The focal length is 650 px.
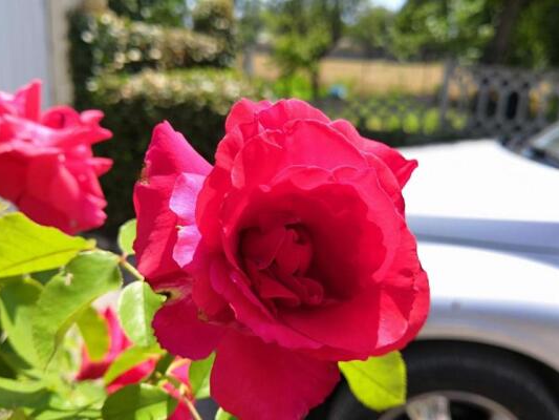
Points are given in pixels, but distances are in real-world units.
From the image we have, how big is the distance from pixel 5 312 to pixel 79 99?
547 centimetres

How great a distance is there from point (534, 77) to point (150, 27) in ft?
18.5

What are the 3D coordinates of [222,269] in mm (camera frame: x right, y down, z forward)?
(-44, 47, 509)

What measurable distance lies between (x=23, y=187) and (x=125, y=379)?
1.10ft

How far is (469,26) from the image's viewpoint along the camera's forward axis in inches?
588

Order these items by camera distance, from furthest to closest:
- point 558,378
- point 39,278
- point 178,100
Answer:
point 178,100 → point 558,378 → point 39,278

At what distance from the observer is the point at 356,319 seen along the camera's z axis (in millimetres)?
523

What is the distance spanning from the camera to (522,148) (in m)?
2.93

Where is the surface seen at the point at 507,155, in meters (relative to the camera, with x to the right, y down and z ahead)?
(0.96, -0.23, 2.72)

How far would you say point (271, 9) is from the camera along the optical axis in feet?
95.9

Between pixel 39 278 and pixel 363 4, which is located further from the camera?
pixel 363 4

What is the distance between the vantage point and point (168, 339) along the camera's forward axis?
21.3 inches

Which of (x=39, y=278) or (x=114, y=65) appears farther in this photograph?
(x=114, y=65)

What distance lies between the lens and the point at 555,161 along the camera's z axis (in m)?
2.55

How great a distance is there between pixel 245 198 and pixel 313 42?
14814mm

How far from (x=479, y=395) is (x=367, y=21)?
2989 cm

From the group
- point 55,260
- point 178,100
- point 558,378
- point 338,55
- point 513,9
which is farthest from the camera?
point 338,55

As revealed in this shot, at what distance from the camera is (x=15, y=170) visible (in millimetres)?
897

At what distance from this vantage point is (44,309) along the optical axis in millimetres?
738

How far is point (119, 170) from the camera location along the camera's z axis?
5.28 m

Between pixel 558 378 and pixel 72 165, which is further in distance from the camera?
pixel 558 378

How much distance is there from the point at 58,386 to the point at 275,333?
1.60 feet

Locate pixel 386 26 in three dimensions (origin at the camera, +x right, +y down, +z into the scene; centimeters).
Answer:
(517, -884, 3115)
